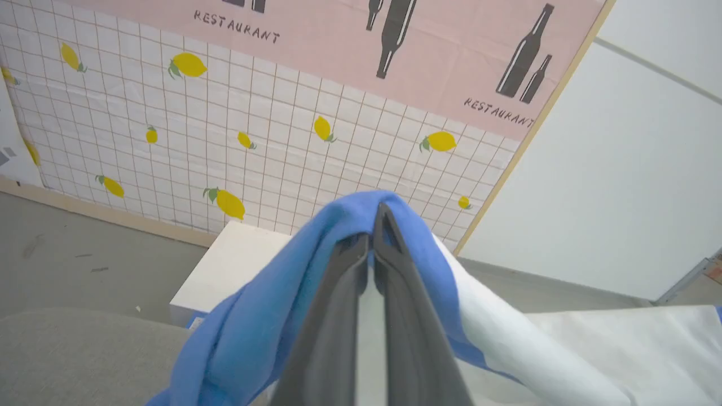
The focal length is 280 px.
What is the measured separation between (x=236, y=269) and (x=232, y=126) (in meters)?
0.366

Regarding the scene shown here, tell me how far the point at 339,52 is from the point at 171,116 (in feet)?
1.450

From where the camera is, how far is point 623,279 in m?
1.186

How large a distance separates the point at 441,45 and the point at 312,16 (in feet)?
0.885

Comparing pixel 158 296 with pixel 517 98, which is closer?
pixel 517 98

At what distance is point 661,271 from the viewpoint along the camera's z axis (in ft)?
3.795

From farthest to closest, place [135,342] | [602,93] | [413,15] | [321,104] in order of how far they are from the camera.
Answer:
1. [602,93]
2. [321,104]
3. [413,15]
4. [135,342]

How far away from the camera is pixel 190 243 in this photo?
905mm

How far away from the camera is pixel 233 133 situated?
688 mm

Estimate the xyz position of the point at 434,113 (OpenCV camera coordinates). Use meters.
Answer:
(0.174, -0.188, 0.647)

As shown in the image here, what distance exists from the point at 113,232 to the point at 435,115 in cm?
103.8

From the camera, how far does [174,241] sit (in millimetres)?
897

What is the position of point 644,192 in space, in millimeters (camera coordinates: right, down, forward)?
(1023, -4, 952)

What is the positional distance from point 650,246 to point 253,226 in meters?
1.547

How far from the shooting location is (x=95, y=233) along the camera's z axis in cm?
83.9

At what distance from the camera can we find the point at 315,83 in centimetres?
62.0

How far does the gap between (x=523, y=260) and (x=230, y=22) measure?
1278 millimetres

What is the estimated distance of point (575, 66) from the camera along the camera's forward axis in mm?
571

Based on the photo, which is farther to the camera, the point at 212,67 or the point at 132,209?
the point at 132,209

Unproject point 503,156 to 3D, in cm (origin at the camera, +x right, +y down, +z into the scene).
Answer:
(36.2, -9.3, 69.6)

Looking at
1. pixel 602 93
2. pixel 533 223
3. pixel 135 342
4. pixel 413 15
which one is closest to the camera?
pixel 135 342

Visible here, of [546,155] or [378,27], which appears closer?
[378,27]

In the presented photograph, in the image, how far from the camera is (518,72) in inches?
23.34
